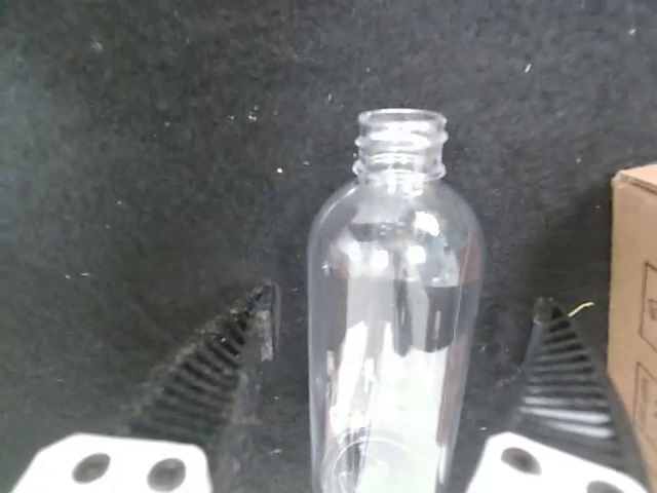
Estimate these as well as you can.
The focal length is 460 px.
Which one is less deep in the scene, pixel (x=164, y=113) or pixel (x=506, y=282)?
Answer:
pixel (x=164, y=113)
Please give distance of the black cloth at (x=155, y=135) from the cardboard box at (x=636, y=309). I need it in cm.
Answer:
14
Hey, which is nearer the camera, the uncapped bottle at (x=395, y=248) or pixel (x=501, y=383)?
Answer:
uncapped bottle at (x=395, y=248)
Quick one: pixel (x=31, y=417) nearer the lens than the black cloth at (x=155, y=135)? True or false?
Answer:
false
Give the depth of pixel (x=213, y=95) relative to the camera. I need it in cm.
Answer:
12
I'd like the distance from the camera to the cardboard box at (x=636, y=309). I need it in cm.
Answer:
13
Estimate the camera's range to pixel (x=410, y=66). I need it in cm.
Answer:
12
